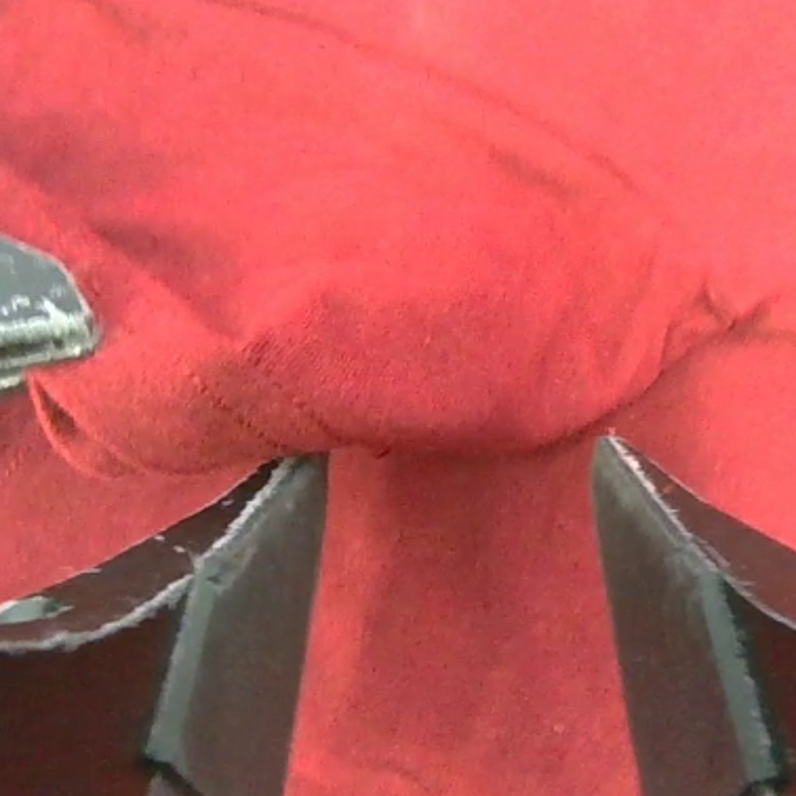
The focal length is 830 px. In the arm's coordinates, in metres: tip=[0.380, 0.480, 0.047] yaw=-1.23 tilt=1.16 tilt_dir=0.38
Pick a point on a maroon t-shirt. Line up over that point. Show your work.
Maroon t-shirt: at (441, 163)
Spot straight below the gripper: (469, 481)
Gap right in the picture: about -0.005 m
Gap up in the picture: about 0.072 m
Picture right, in the arm's axes = (cos(yaw), sin(yaw)) = (cos(-1.23), sin(-1.23)) = (0.334, -0.942)
Picture up, in the arm's axes = (-sin(yaw), cos(yaw)) = (0.942, 0.334)
Move = gap right * picture right + gap up * picture up = -0.005 * (0.334, -0.942) + 0.072 * (0.942, 0.334) = (0.066, 0.029) m
Target = tip + move = (0.380, 0.480) + (0.066, 0.029) = (0.446, 0.509) m
Distance to move = sqrt(0.066^2 + 0.029^2) = 0.072 m
Lined up to begin with (within 0.02 m)? 0.072 >= 0.02, so no
